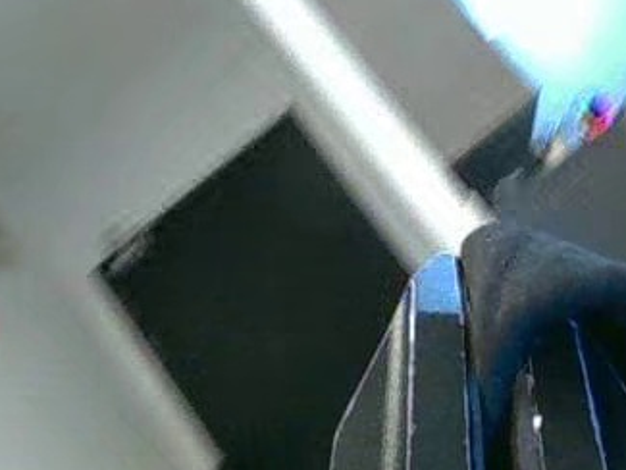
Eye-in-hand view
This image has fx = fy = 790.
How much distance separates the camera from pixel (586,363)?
77 millimeters

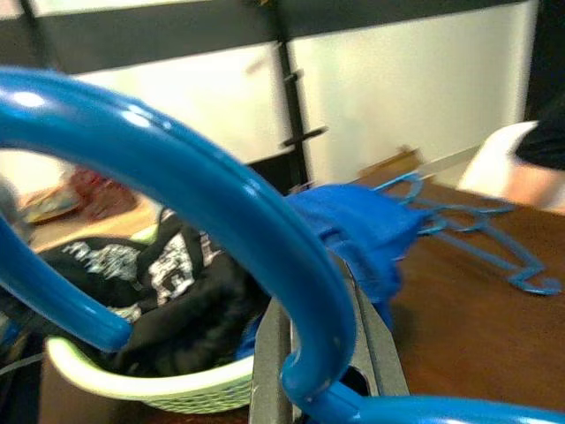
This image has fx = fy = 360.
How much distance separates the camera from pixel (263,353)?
75 millimeters

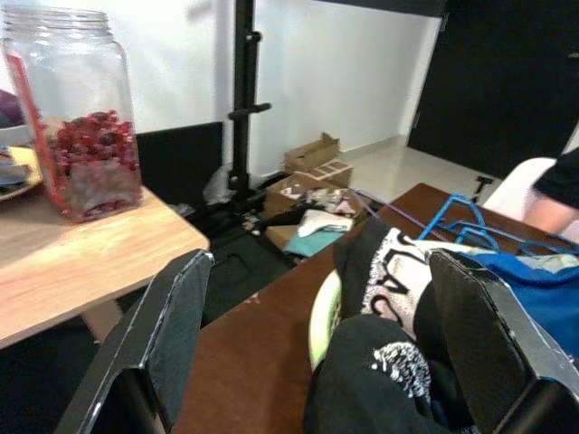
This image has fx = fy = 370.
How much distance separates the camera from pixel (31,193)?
566 millimeters

